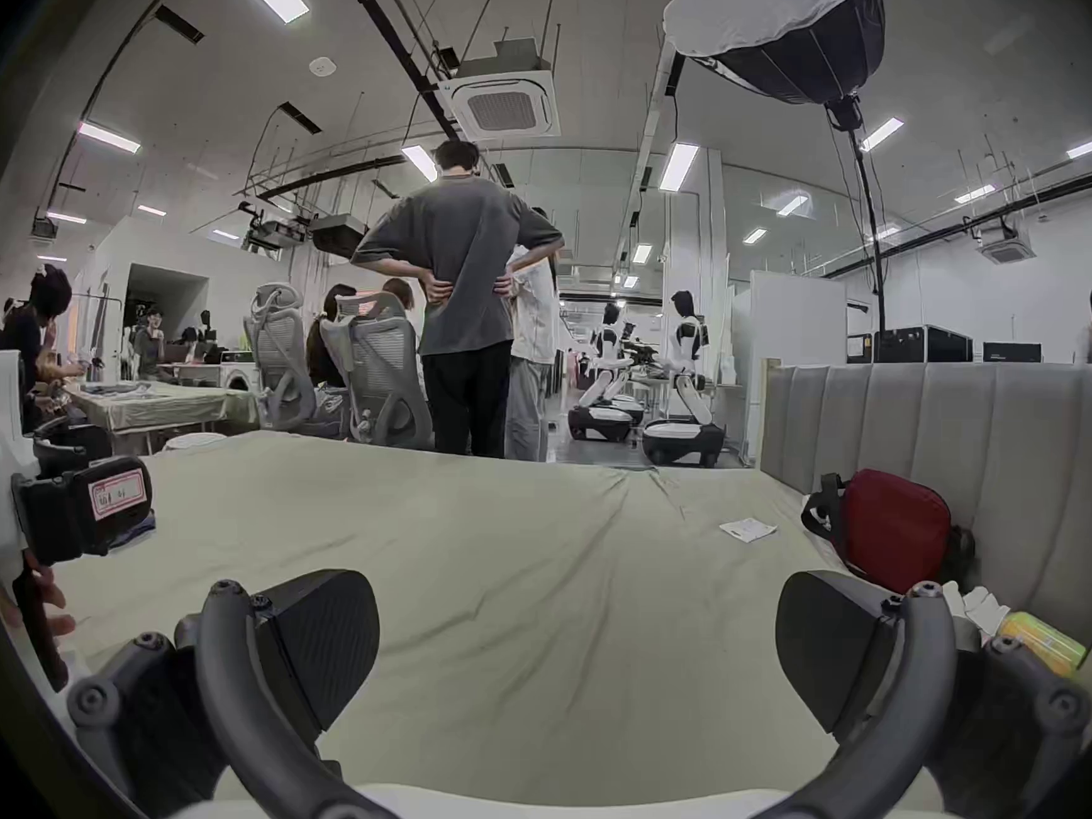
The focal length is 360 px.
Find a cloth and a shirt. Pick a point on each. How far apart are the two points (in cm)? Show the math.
Cloth: at (465, 385), depth ≈ 118.4 cm
Shirt: at (456, 227), depth ≈ 108.3 cm
Offset in the image plane ≈ 53.6 cm
Depth offset = 118.4 - 108.3 = 10.1 cm
Total distance = √(offset in the image plane² + depth offset²) = √(53.6² + 10.1²) = 54.5 cm
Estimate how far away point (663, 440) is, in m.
2.938
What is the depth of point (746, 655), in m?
0.305
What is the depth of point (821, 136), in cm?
396.9
